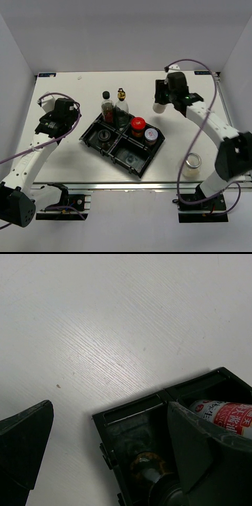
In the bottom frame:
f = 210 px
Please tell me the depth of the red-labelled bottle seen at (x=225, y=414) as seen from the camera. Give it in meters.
The depth is 0.266 meters.

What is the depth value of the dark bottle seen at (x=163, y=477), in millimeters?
About 266 millimeters.

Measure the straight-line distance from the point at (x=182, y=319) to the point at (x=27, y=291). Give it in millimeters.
Estimated: 258 millimeters.

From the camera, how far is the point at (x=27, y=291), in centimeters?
Looks like 29.7 centimeters.

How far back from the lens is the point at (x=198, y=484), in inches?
The point at (x=198, y=484) sits about 3.7 inches away.

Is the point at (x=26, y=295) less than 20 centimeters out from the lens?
no

